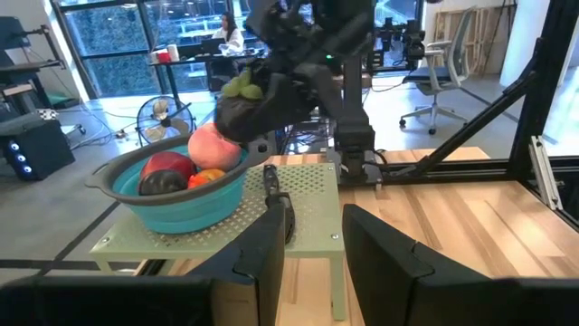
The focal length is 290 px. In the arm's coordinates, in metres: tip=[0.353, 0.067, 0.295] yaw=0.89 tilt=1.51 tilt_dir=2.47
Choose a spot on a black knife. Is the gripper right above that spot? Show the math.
Black knife: pixel (276, 194)
Spot straight below the gripper: below the picture
Error right in the picture ≈ -0.051 m
Error up in the picture ≈ 0.271 m
Picture right, in the arm's axes = (cos(yaw), sin(yaw)) = (cos(0.89), sin(0.89)) = (0.629, 0.777)
Picture up, in the arm's axes = (-sin(yaw), cos(yaw)) = (-0.777, 0.629)
Move = error right × picture right + error up × picture up = -0.051 × (0.629, 0.777) + 0.271 × (-0.777, 0.629) = (-0.243, 0.131) m
Goal = tip + move = (0.353, 0.067) + (-0.243, 0.131) = (0.110, 0.198) m
Distance to move = √((-0.243)² + 0.131²) = 0.276 m
Lined up (within 0.02 m)? 0.276 ≥ 0.02, so no
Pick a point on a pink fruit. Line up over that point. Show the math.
Pink fruit: pixel (218, 146)
Spot straight below the gripper: below the picture
Error right in the picture ≈ -0.118 m
Error up in the picture ≈ 0.279 m
Picture right, in the arm's axes = (cos(yaw), sin(yaw)) = (cos(0.89), sin(0.89)) = (0.629, 0.777)
Picture up, in the arm's axes = (-sin(yaw), cos(yaw)) = (-0.777, 0.629)
Move = error right × picture right + error up × picture up = -0.118 × (0.629, 0.777) + 0.279 × (-0.777, 0.629) = (-0.291, 0.084) m
Goal = tip + move = (0.353, 0.067) + (-0.291, 0.084) = (0.062, 0.151) m
Distance to move = √((-0.291)² + 0.084²) = 0.303 m
Already lined up (within 0.02 m)? 0.303 ≥ 0.02, so no
